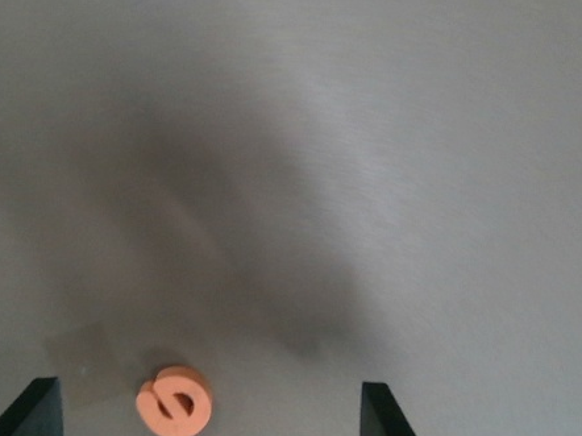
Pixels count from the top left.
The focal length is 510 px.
What is the distance between the camera and the spot at pixel x=128, y=181?
A) 174 millimeters
B) 368 millimeters
Answer: A) 174 millimeters
What's the z-distance of the spot at pixel x=128, y=347 from the camera?
A) 185 millimeters
B) 294 millimeters
Answer: A) 185 millimeters
Give the depth of the spot at pixel x=54, y=186 relative to the camera.
A) 84 millimeters
B) 172 millimeters
C) 41 millimeters
Answer: B) 172 millimeters
How far back from the lens is the spot at pixel x=501, y=202?
A) 54 millimeters
B) 187 millimeters
C) 100 millimeters
Answer: B) 187 millimeters
